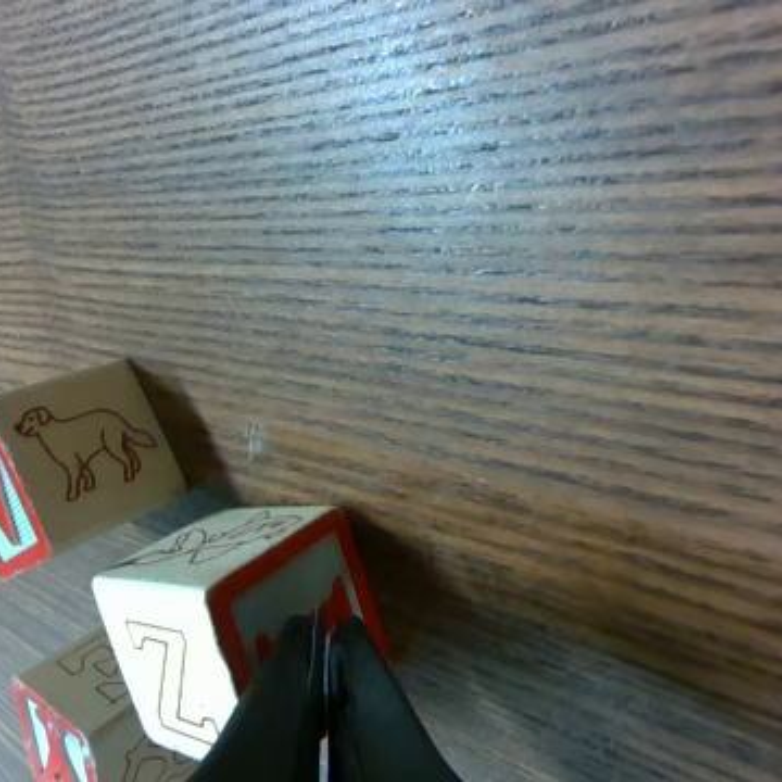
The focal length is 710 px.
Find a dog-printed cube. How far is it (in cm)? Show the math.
Location: (59, 463)
Edges: (24, 387), (92, 533)
Apparent size = sqrt((92 - 24)**2 + (533 - 387)**2) = 161 px
Physical size ~ 2.8 cm
Depth = focal length * physical size / apparent size = 710 * 2.8 / 161 = 12.3 cm
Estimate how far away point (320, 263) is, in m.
0.100
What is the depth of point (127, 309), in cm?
13.4
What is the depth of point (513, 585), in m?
0.094
